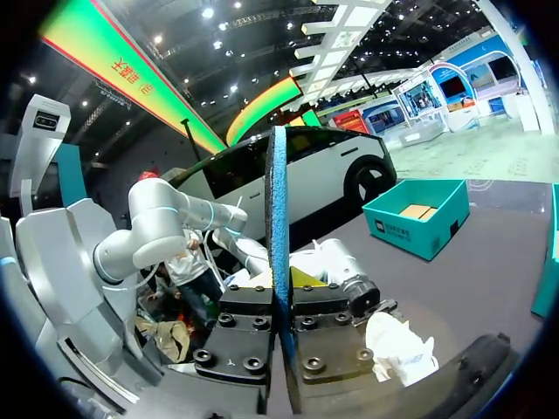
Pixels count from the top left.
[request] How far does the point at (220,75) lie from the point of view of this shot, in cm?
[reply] Around 501.0 cm.
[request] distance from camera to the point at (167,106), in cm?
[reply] Around 453.0 cm.
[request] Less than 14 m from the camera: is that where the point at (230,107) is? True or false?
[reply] True.
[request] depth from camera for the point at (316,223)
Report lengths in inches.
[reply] Around 111.7 in.
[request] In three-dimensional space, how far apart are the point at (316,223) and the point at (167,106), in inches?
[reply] Around 224.9 in.
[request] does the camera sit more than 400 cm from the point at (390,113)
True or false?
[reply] True.
